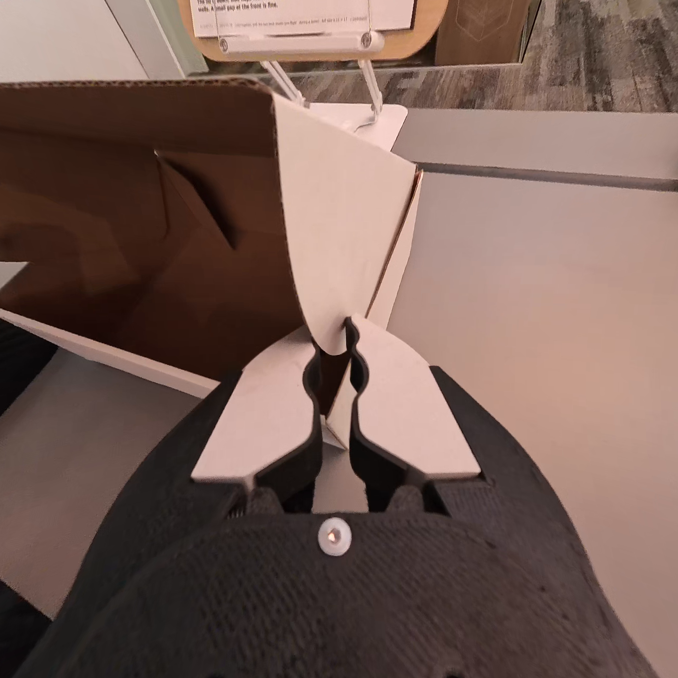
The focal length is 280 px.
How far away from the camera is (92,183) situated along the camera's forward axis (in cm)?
26.7

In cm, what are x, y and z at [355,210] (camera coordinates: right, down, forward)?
(0.7, -5.5, 12.2)

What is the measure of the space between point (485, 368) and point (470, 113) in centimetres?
45.3

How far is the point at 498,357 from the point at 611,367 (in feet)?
0.298

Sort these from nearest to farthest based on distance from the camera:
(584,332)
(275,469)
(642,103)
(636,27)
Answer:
(275,469) → (584,332) → (642,103) → (636,27)

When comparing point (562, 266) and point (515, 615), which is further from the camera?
point (562, 266)

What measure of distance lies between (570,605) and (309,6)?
1.645 ft

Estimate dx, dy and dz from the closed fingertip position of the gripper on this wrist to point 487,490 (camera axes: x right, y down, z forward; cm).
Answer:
(3.2, 4.0, -8.4)

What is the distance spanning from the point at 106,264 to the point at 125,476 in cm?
21.5

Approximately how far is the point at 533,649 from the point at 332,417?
12.1cm

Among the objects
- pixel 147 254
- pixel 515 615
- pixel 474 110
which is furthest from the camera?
pixel 474 110

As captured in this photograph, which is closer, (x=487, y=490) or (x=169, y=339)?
(x=487, y=490)

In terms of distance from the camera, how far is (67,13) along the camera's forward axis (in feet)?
6.917

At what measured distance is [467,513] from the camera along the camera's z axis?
5.7 cm

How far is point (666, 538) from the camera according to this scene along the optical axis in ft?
0.621

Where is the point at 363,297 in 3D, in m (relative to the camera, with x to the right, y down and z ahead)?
(0.013, -0.022, 0.153)

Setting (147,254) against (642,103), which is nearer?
(147,254)

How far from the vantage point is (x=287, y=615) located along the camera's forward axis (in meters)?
0.041

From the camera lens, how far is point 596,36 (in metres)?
2.031

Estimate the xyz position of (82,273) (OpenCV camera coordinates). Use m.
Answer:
(-0.259, -0.066, 0.287)

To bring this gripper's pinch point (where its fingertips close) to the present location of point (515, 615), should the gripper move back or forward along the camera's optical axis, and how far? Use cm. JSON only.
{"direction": "back", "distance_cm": 10.3}

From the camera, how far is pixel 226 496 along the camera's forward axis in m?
0.060

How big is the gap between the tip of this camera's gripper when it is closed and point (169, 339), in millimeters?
247

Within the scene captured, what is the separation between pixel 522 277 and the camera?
303 millimetres

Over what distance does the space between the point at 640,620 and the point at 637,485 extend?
0.262 ft

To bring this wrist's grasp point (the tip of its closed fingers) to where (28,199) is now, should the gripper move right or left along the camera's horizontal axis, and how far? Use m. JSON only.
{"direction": "left", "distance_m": 0.258}

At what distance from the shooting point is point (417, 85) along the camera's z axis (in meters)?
2.043
